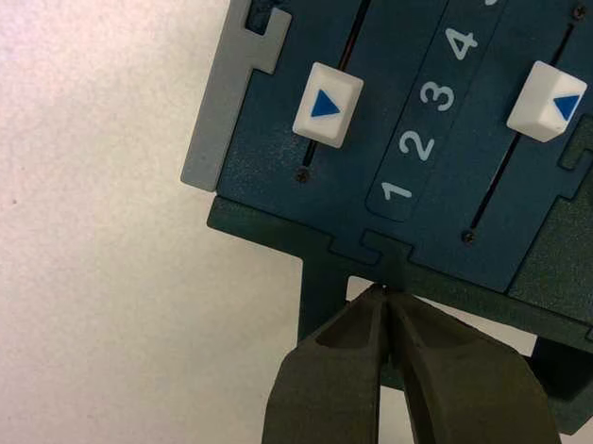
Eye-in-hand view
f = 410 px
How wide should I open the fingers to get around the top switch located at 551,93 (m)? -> 0.015 m.
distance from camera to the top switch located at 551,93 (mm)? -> 104 mm.
